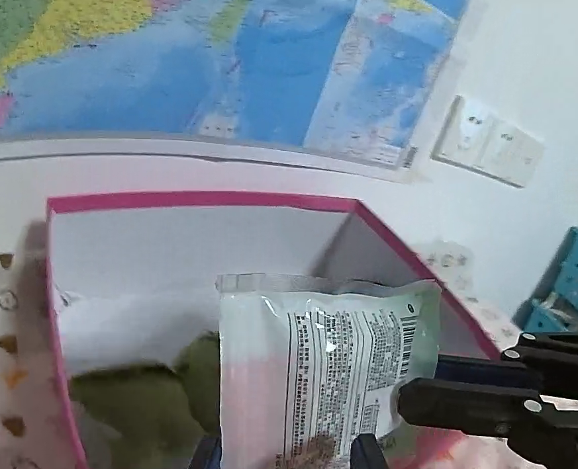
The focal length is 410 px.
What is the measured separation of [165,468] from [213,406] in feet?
0.16

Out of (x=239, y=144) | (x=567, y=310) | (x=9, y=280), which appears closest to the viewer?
(x=9, y=280)

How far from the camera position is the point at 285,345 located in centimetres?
10.7

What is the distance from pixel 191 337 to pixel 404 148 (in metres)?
0.31

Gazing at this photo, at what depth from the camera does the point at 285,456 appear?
0.363 ft

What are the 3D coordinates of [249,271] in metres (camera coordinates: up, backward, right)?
(-0.037, -0.404, -0.039)

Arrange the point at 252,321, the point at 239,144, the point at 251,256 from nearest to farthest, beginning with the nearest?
1. the point at 252,321
2. the point at 239,144
3. the point at 251,256

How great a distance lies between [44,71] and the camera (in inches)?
9.57

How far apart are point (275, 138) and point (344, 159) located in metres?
0.09

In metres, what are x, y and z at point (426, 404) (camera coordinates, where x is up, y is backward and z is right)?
(-0.056, -0.124, 0.047)

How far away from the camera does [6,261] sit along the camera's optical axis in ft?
0.91

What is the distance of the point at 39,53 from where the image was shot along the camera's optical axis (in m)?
0.23

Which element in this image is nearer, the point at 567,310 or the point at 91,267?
the point at 91,267

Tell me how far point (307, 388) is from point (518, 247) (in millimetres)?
742

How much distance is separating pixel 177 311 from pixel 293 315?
0.26 metres

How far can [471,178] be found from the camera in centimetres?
53.0

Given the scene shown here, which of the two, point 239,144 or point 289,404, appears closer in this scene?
point 289,404

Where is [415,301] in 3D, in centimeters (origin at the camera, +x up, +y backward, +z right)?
(-2.3, -14.2, 4.6)

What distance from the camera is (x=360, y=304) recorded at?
12.9 centimetres

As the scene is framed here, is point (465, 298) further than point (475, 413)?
Yes

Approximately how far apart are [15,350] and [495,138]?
23.20 inches

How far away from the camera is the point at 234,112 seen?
33.8cm

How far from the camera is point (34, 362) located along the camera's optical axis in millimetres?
261
